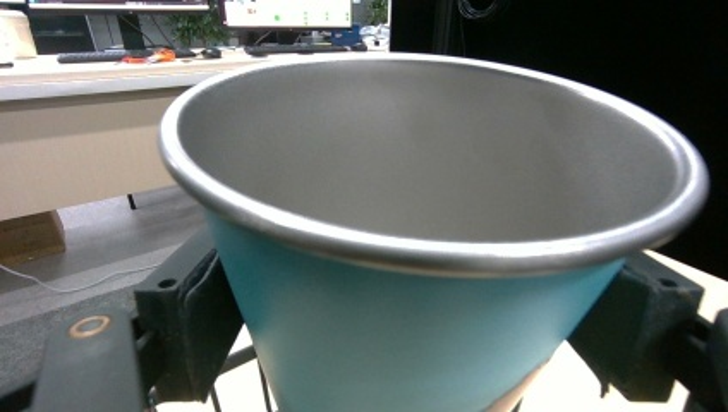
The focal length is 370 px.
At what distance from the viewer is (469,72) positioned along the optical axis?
10.7cm

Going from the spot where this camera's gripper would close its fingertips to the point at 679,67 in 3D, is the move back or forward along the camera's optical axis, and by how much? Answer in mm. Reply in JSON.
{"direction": "forward", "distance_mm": 686}

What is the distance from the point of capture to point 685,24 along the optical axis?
0.773 metres

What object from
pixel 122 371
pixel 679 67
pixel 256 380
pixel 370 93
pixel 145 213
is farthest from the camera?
pixel 145 213

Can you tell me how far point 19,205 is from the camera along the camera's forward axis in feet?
3.729

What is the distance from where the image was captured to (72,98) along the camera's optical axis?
3.617ft

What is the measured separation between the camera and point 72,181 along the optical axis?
1.188 m

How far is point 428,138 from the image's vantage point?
122 mm

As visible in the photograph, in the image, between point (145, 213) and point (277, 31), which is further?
point (145, 213)

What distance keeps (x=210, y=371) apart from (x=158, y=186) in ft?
4.757

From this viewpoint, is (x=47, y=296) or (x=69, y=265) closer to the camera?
(x=47, y=296)

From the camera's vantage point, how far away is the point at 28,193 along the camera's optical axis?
113.5 centimetres

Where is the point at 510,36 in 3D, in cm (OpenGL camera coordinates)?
(44.5, 51.5, -112.5)

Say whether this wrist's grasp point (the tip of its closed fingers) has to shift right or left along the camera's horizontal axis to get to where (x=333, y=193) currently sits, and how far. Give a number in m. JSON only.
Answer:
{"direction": "left", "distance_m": 0.019}

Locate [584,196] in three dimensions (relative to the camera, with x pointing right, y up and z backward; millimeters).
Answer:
(50, 2, -84)

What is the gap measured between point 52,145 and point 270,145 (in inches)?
54.80

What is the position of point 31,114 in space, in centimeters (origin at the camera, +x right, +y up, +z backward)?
(-96.0, 26.6, -106.8)

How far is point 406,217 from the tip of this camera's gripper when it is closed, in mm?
20

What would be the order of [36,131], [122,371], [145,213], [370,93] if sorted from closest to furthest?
[122,371], [370,93], [36,131], [145,213]

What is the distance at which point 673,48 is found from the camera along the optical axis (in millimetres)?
799

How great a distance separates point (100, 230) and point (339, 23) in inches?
56.35

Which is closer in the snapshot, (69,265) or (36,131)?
(36,131)

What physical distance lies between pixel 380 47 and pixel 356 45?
113 millimetres

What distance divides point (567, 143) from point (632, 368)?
0.163 ft

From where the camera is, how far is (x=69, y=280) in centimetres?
135.8

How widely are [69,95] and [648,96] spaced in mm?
1551

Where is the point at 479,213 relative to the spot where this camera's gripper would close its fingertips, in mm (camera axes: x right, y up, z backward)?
(26, 5, -2)
